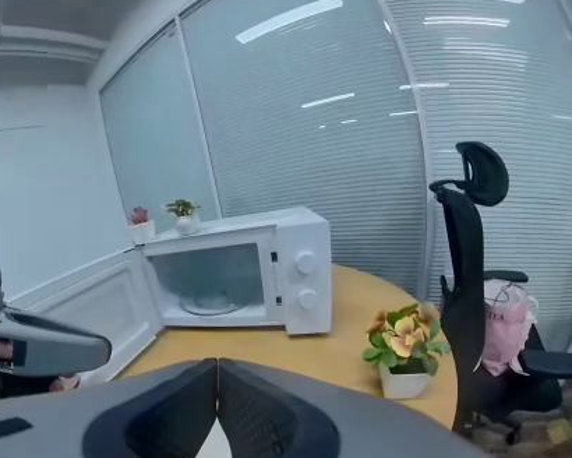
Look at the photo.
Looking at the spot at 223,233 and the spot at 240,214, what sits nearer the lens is the spot at 223,233.
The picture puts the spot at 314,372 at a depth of thirty-five centimetres.
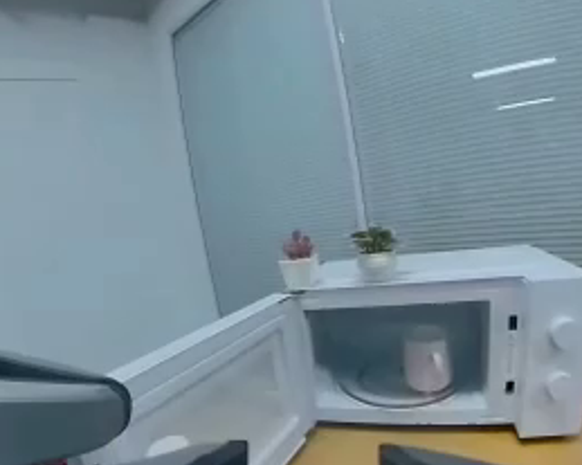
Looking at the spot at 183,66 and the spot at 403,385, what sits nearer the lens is the spot at 403,385.
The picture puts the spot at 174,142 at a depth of two hundred three centimetres.
